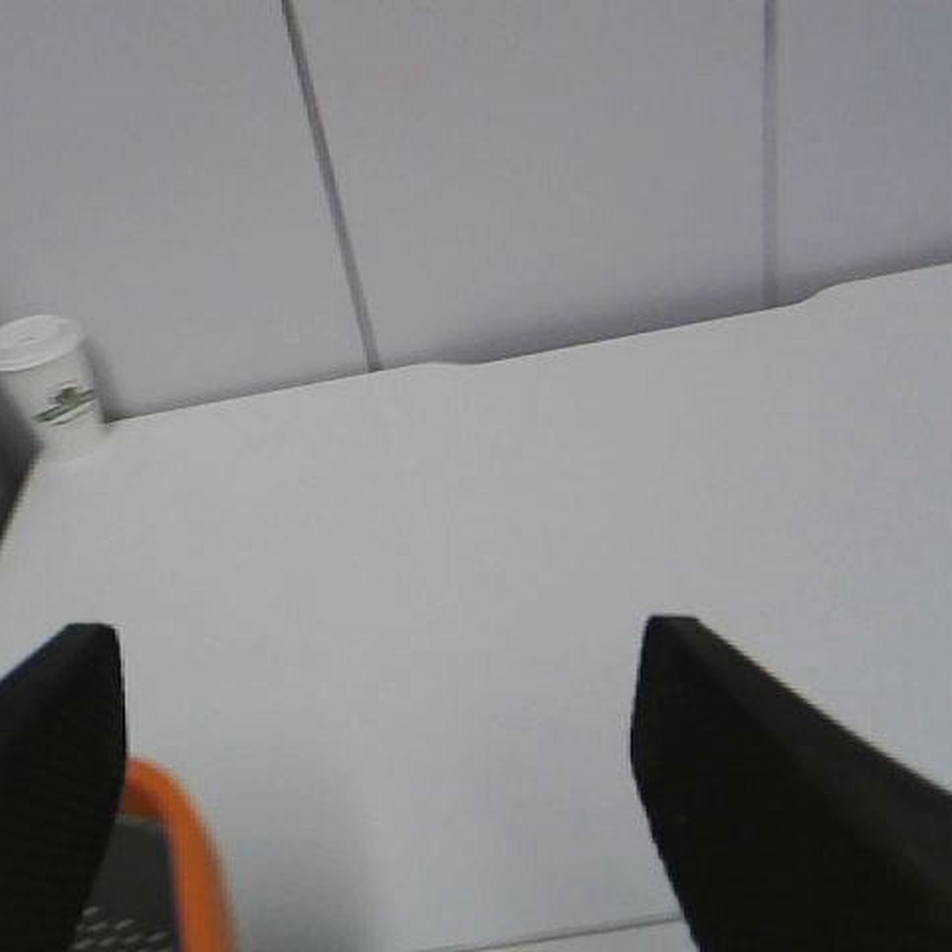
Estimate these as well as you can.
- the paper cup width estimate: 8 cm.
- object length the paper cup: 14 cm.
